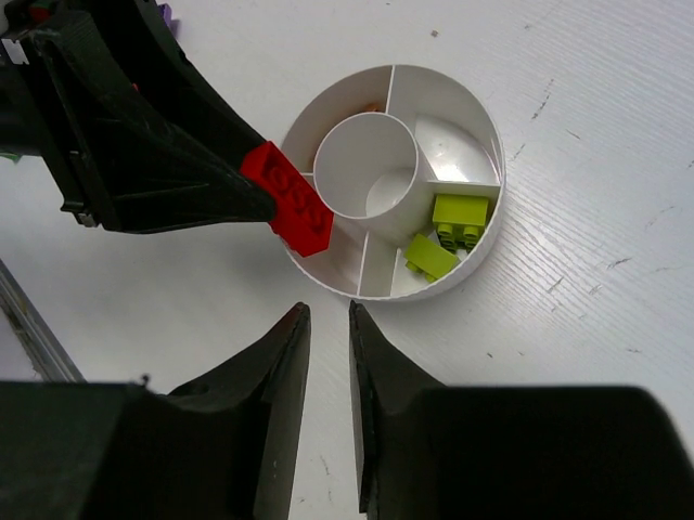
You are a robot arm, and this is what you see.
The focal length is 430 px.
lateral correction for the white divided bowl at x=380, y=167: 1 inch to the right
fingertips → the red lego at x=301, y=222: 4 inches
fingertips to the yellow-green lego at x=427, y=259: 6 inches
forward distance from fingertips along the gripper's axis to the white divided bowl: 7 inches
